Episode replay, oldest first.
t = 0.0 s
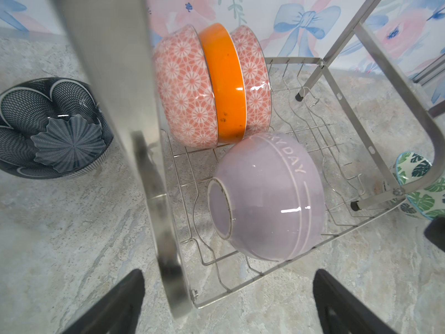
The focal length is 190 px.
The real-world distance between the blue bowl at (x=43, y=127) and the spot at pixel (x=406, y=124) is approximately 0.72 metres.
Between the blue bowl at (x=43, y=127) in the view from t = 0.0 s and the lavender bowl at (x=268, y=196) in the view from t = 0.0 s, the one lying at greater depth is the blue bowl.
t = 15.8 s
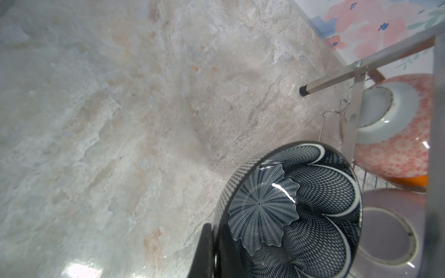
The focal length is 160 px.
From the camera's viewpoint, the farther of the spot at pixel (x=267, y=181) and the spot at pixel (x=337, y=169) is the spot at pixel (x=267, y=181).
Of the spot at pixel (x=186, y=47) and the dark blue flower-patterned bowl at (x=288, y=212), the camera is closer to the dark blue flower-patterned bowl at (x=288, y=212).
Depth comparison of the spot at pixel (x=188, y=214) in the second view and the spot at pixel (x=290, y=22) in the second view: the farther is the spot at pixel (x=290, y=22) in the second view.
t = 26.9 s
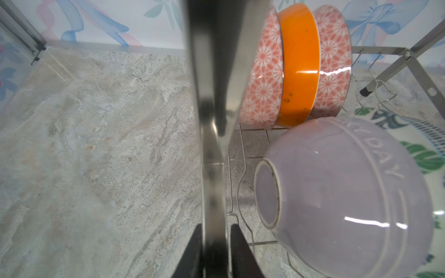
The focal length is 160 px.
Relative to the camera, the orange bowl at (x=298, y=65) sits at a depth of 0.12 metres.
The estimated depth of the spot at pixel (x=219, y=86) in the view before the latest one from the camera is 0.21 metres.
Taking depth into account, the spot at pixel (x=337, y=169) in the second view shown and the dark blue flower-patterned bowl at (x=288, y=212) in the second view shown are 0.06 metres apart.
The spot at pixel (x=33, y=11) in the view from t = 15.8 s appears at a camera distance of 0.14 metres.
